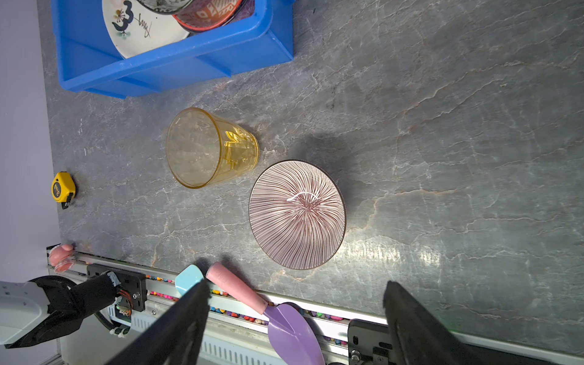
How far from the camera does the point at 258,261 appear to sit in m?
0.317

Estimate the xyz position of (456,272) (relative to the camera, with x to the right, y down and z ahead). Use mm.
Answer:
(176, 89, 218)

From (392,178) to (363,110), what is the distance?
0.267ft

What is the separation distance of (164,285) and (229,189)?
24.9 cm

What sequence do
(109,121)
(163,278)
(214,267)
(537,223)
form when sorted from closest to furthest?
(537,223) < (214,267) < (163,278) < (109,121)

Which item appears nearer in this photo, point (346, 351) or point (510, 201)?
point (510, 201)

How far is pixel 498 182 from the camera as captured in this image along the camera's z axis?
19.8 centimetres

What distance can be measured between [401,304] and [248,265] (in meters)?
0.278

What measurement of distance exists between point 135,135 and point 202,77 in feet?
0.684

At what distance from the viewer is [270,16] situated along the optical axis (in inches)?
7.16

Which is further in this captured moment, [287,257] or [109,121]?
[109,121]

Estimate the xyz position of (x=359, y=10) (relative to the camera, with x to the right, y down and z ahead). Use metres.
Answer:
(0.079, -0.187, 0.233)

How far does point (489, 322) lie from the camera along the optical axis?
211 millimetres

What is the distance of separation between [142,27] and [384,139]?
39.4 cm

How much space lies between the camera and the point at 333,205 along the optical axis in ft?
0.784

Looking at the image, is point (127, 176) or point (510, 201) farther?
point (127, 176)

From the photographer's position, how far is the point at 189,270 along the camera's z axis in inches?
14.21

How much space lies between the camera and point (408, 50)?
217 mm

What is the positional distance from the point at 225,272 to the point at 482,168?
1.130 feet

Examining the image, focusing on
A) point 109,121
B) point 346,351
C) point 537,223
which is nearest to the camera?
point 537,223

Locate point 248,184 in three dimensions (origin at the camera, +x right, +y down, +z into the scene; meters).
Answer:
(-0.065, 0.002, 0.312)

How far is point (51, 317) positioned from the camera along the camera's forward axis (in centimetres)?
34.6

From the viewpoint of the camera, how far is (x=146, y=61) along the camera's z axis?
23.8cm
